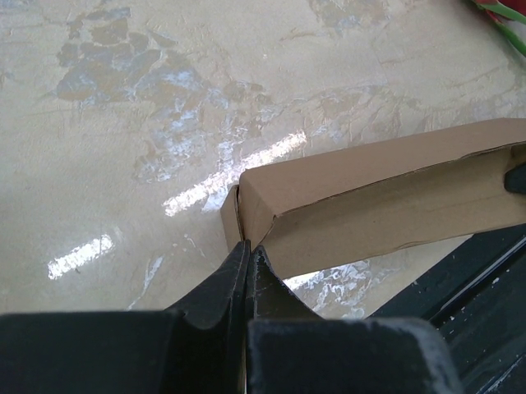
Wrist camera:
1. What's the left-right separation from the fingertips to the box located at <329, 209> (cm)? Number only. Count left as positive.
-4.3
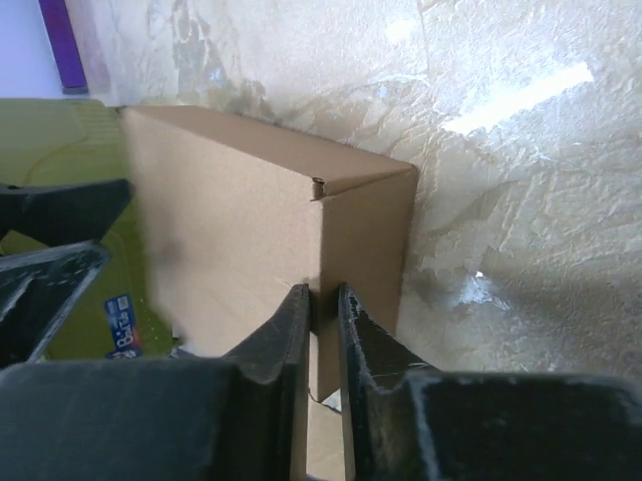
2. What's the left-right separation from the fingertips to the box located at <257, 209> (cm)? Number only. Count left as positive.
2.6
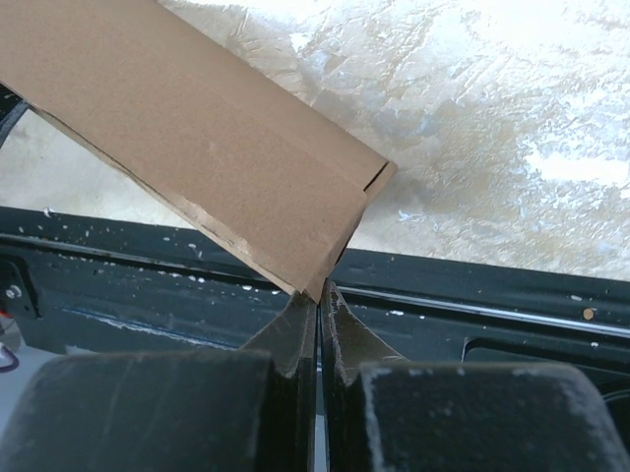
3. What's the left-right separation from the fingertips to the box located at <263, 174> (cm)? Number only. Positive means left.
2.3
